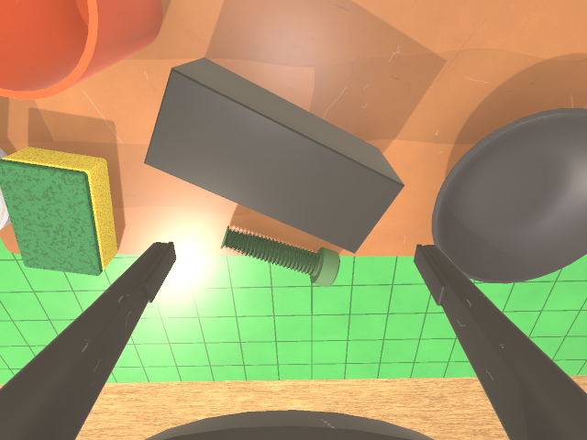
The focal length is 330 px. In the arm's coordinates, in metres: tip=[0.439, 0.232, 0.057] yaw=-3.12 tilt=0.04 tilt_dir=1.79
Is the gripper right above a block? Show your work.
Block: pixel (270, 155)
Where the gripper would land: (294, 174)
Offset right in the image ≈ -0.013 m
Offset up in the image ≈ 0.011 m
Image right, in the arm's axes = (cos(yaw), sin(yaw)) = (cos(-3.12), sin(-3.12)) = (-1.000, -0.022)
Image up, in the arm's axes = (-sin(yaw), cos(yaw)) = (0.022, -1.000)
Move = offset right × image right + offset up × image up = -0.013 × (-1.000, -0.022) + 0.011 × (0.022, -1.000) = (0.013, -0.011) m
Target = tip + move = (0.439, 0.232) + (0.013, -0.011) = (0.452, 0.221) m
Length of the move = √(0.013² + (-0.011)²) = 0.017 m
Lined up (within 0.02 m)? 0.017 < 0.02, so yes
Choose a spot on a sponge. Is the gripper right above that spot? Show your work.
Sponge: pixel (60, 210)
Where the gripper would land: (294, 174)
Offset right in the image ≈ -0.162 m
Offset up in the image ≈ -0.042 m
Image right, in the arm's axes = (cos(yaw), sin(yaw)) = (cos(-3.12), sin(-3.12)) = (-1.000, -0.022)
Image up, in the arm's axes = (-sin(yaw), cos(yaw)) = (0.022, -1.000)
Move = offset right × image right + offset up × image up = -0.162 × (-1.000, -0.022) + (-0.042) × (0.022, -1.000) = (0.161, 0.046) m
Target = tip + move = (0.439, 0.232) + (0.161, 0.046) = (0.600, 0.278) m
Length of the move = √(0.161² + 0.046²) = 0.167 m
Lined up (within 0.02 m)? 0.167 ≥ 0.02, so no
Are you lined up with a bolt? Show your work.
Bolt: pixel (286, 256)
Where the gripper would land: (294, 174)
Offset right in the image ≈ -0.006 m
Offset up in the image ≈ -0.087 m
Image right, in the arm's axes = (cos(yaw), sin(yaw)) = (cos(-3.12), sin(-3.12)) = (-1.000, -0.022)
Image up, in the arm's axes = (-sin(yaw), cos(yaw)) = (0.022, -1.000)
Move = offset right × image right + offset up × image up = -0.006 × (-1.000, -0.022) + (-0.087) × (0.022, -1.000) = (0.004, 0.087) m
Target = tip + move = (0.439, 0.232) + (0.004, 0.087) = (0.443, 0.319) m
Length of the move = √(0.004² + 0.087²) = 0.087 m
Lined up (within 0.02 m)? 0.087 ≥ 0.02, so no
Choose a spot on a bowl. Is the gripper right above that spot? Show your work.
Bowl: pixel (517, 200)
Where the gripper would land: (294, 174)
Offset right in the image ≈ 0.174 m
Offset up in the image ≈ -0.046 m
Image right, in the arm's axes = (cos(yaw), sin(yaw)) = (cos(-3.12), sin(-3.12)) = (-1.000, -0.022)
Image up, in the arm's axes = (-sin(yaw), cos(yaw)) = (0.022, -1.000)
Move = offset right × image right + offset up × image up = 0.174 × (-1.000, -0.022) + (-0.046) × (0.022, -1.000) = (-0.175, 0.042) m
Target = tip + move = (0.439, 0.232) + (-0.175, 0.042) = (0.264, 0.274) m
Length of the move = √((-0.175)² + 0.042²) = 0.180 m
Lined up (within 0.02 m)? 0.180 ≥ 0.02, so no
